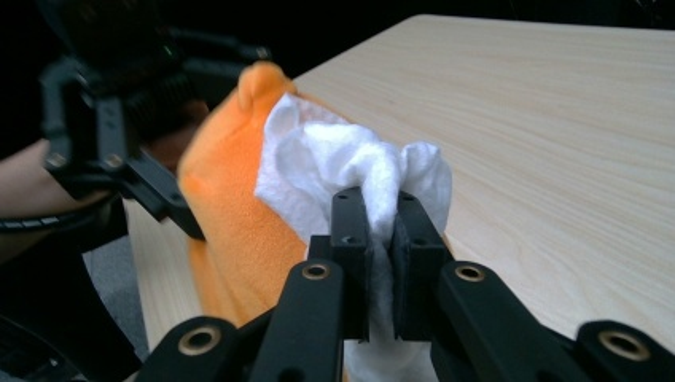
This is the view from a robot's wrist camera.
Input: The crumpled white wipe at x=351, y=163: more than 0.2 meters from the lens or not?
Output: no
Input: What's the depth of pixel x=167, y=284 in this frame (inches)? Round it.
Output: 12 inches
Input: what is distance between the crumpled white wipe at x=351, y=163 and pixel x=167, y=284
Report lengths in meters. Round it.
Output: 0.27 meters
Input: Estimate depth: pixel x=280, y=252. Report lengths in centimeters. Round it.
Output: 12 centimeters
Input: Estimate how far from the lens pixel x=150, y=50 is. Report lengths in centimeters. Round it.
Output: 18 centimeters
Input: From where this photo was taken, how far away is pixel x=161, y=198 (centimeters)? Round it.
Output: 13 centimeters
